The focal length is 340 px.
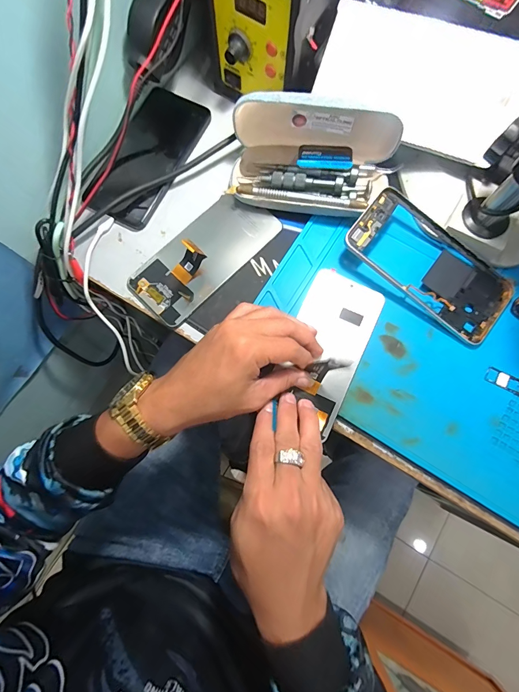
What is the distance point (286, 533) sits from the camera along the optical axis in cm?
24.0

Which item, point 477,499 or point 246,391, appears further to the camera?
point 477,499

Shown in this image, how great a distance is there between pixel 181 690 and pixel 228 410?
0.24 m

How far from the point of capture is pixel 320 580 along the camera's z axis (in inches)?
9.89

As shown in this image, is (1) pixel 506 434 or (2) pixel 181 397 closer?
(2) pixel 181 397

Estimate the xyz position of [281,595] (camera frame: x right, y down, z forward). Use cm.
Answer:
(1.6, 17.6, 23.9)

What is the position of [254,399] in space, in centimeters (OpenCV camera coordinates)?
(-0.4, 4.5, 28.4)

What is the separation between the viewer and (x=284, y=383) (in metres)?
0.30

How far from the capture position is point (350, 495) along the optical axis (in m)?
0.46

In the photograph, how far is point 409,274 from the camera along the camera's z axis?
0.35 meters

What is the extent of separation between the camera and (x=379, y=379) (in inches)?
12.74

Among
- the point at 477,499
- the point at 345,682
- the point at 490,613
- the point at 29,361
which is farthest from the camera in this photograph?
the point at 490,613

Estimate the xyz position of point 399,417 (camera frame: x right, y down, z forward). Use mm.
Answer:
(131, 67, 316)

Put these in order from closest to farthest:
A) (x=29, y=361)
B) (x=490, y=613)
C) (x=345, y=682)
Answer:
(x=345, y=682) → (x=29, y=361) → (x=490, y=613)

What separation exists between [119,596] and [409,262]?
45.3 centimetres

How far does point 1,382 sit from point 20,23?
13.86 inches

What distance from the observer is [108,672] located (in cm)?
27.1

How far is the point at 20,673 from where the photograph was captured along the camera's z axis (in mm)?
238

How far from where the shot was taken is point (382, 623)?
2.807 ft

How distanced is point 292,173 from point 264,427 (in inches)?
9.87

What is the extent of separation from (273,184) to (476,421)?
11.93 inches

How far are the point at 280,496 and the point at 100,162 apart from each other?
369mm

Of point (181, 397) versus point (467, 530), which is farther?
point (467, 530)
